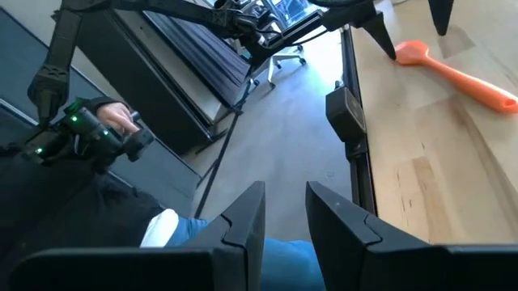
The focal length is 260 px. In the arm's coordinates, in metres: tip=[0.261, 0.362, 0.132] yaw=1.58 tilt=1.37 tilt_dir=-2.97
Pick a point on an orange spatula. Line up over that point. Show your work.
Orange spatula: pixel (486, 93)
Where the gripper would land: below the picture
Gap right in the picture ≈ 0.139 m
Gap up in the picture ≈ 0.142 m
Picture right, in the arm's axes = (cos(yaw), sin(yaw)) = (cos(1.58), sin(1.58)) = (-0.009, 1.000)
Picture up, in the arm's axes = (-sin(yaw), cos(yaw)) = (-1.000, -0.009)
Move = gap right × picture right + gap up × picture up = 0.139 × (-0.009, 1.000) + 0.142 × (-1.000, -0.009) = (-0.143, 0.138) m
Goal = tip + move = (0.261, 0.362) + (-0.143, 0.138) = (0.118, 0.500) m
Length of the move = √((-0.143)² + 0.138²) = 0.199 m
Lined up already (within 0.02 m)? 0.199 ≥ 0.02, so no
